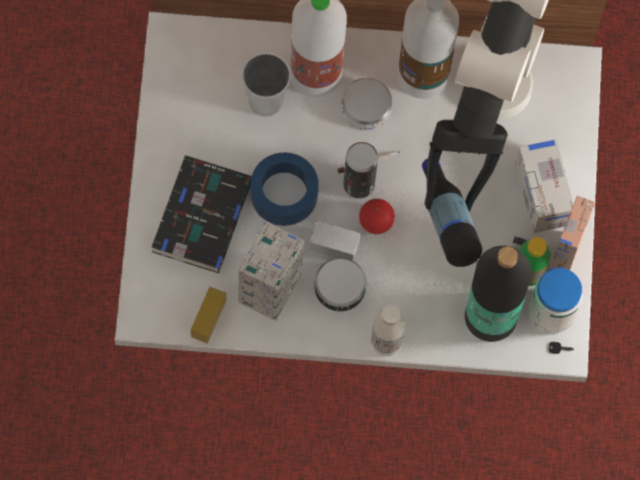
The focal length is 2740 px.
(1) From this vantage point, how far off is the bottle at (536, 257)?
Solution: 4.44 metres
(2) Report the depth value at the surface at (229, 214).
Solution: 4.55 metres
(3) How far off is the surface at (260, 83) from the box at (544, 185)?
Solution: 0.51 metres
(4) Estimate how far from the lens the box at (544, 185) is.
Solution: 4.52 metres
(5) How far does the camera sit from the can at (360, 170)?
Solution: 4.46 metres
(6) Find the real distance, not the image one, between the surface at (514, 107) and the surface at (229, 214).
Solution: 0.51 metres
